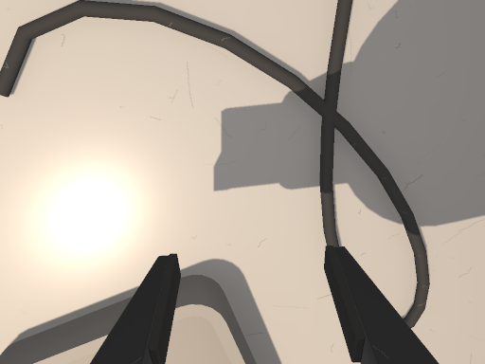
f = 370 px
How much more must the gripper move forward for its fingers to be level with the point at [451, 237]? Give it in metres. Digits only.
0.044

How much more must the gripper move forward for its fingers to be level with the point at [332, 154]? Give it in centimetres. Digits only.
4.5

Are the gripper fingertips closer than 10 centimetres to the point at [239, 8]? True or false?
true

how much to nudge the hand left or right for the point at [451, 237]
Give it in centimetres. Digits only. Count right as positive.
+9.0

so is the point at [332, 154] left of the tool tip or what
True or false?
false

